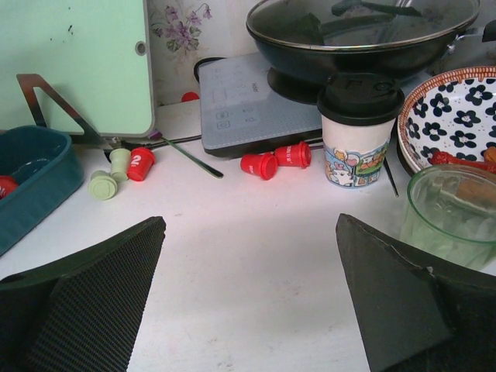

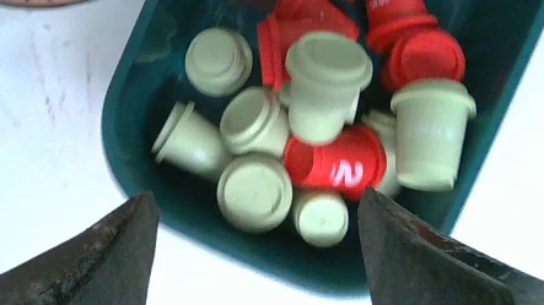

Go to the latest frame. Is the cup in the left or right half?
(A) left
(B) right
(B) right
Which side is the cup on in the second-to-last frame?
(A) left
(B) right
(B) right
